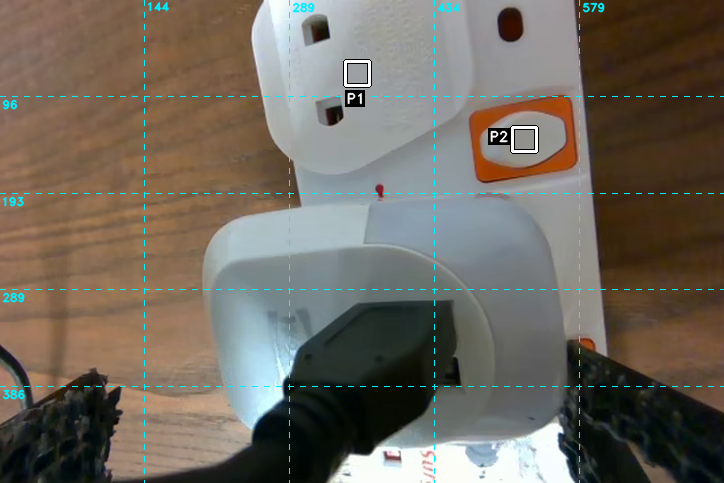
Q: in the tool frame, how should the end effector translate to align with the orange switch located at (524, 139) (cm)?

right 4.4 and up 5.3

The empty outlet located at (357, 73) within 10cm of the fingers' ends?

yes

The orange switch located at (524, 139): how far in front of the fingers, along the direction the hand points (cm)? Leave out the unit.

1.9

